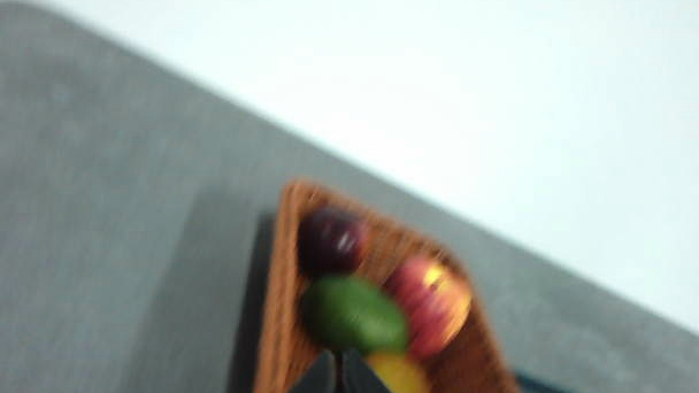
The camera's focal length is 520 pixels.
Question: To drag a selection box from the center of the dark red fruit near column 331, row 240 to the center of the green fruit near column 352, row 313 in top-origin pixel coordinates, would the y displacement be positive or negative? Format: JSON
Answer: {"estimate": "positive"}

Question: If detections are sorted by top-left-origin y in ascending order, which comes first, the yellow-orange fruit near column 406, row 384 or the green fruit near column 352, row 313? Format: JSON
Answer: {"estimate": "the green fruit"}

